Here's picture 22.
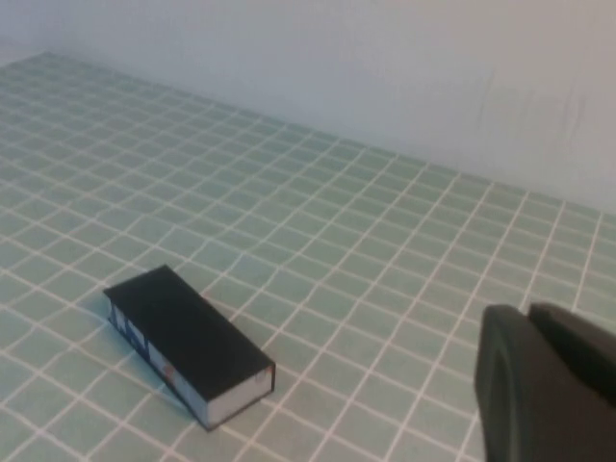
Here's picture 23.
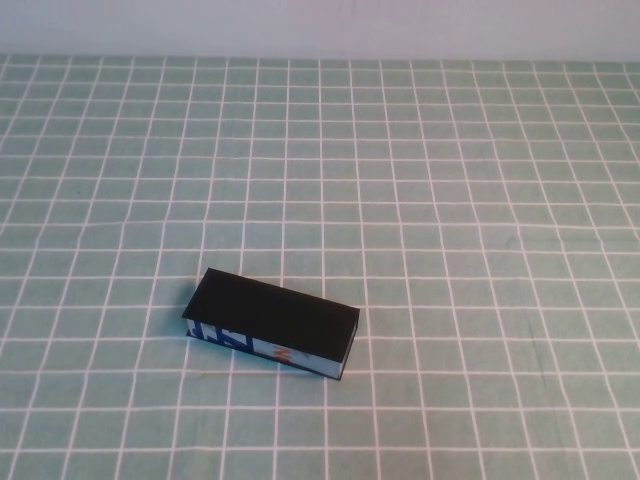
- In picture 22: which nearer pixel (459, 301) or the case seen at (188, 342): case seen at (188, 342)
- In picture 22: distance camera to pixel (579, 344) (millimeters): 97
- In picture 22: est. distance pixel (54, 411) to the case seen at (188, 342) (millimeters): 120
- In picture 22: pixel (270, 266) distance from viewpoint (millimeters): 667
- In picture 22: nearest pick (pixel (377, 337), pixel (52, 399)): pixel (52, 399)
